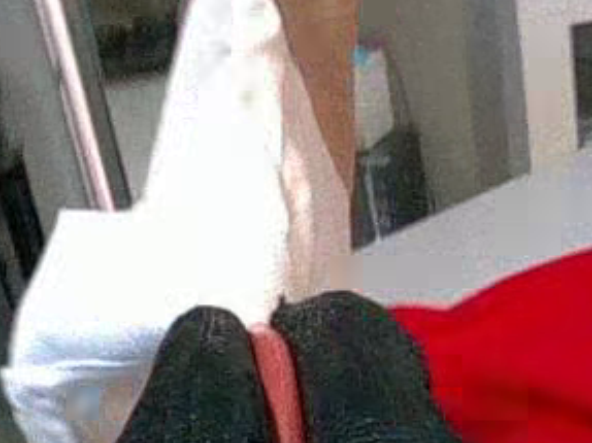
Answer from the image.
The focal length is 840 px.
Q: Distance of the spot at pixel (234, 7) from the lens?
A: 7 inches.
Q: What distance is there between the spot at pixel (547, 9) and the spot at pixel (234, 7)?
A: 40 inches.
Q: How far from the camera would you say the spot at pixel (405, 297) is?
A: 26 inches.
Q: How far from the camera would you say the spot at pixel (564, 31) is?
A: 44 inches.
